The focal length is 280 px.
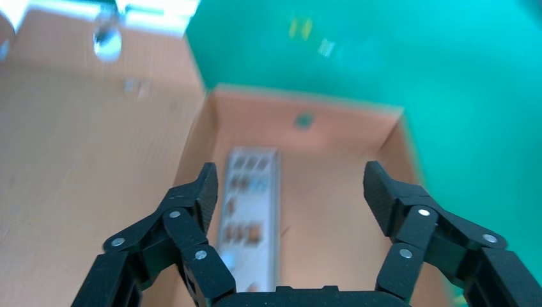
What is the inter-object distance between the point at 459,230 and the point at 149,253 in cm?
11.5

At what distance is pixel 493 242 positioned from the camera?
97mm

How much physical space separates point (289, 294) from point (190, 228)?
4.7 cm

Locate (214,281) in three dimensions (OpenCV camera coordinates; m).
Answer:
(-0.016, 0.036, 0.079)

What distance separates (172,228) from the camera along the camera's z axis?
103mm

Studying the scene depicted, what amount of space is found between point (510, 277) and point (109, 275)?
12.1cm

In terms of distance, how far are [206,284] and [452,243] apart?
8.9cm

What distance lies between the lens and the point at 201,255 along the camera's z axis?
89 millimetres

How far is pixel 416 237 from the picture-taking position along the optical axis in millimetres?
96

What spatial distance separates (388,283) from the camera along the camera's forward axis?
7.8 cm

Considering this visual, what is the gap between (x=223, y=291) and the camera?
76 millimetres

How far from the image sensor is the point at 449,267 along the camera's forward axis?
0.350 feet

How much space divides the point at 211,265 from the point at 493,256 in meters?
0.091

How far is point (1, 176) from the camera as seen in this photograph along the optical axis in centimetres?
22.4

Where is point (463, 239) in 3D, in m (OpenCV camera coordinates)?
(0.070, 0.030, 0.101)

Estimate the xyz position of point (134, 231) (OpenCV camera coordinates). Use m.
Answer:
(-0.052, 0.028, 0.105)

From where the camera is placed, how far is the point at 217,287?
0.254 feet
